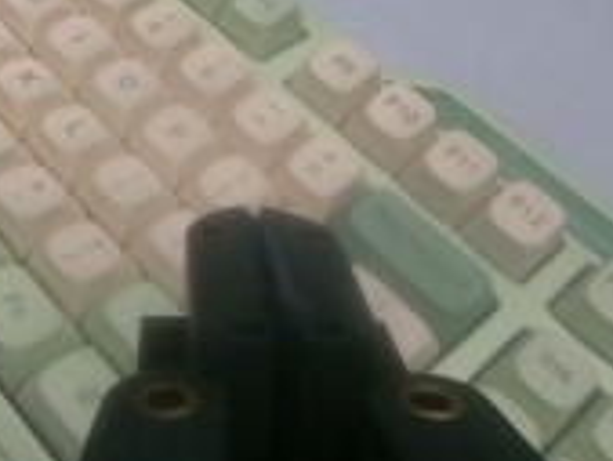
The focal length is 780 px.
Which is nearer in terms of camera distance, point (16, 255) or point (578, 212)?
point (16, 255)

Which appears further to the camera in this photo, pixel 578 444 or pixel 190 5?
pixel 190 5

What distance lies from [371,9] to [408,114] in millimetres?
107

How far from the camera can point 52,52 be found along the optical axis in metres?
0.187

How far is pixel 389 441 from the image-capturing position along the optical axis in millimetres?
67

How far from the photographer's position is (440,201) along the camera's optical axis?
18.7 centimetres

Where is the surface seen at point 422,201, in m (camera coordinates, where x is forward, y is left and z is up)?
(0.189, -0.026, 0.007)

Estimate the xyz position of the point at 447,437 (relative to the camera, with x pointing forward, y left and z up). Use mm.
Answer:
(68, -12, -17)

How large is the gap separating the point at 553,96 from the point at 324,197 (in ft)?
0.459

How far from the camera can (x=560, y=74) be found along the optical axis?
29.3cm

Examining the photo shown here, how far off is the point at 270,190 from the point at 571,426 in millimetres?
78

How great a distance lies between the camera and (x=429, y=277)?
0.170 meters

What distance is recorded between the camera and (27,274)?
0.505 feet

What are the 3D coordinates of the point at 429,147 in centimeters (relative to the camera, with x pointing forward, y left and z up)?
(19.6, -2.9, 2.0)

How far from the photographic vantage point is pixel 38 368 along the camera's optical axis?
0.458 ft

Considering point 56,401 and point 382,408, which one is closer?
point 382,408

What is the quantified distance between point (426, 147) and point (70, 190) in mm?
85

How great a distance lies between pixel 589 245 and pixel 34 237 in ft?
0.416

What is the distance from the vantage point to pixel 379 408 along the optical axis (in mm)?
71

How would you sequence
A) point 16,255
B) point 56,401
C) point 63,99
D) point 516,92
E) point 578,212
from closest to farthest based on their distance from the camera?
point 56,401
point 16,255
point 63,99
point 578,212
point 516,92

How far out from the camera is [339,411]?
0.250ft

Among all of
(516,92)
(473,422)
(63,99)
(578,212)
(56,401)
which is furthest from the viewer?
(516,92)

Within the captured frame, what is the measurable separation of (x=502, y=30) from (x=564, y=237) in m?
0.130
